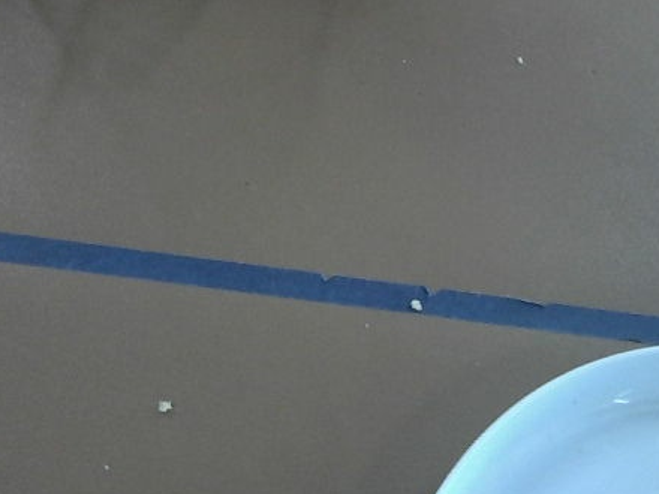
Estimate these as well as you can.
The surface at x=253, y=336 and the surface at x=548, y=183 are 111 mm apart.
From the viewpoint of this photo, the surface at x=554, y=331 is 206 mm away.
The camera's distance to the surface at x=192, y=168 comes out to 232 mm.
Between the surface at x=253, y=336 and the surface at x=617, y=110, the one more in the foreground is the surface at x=253, y=336.
From the lens, the surface at x=548, y=183 is about 232 mm away.
The image puts the surface at x=634, y=87 at a depth of 254 mm.
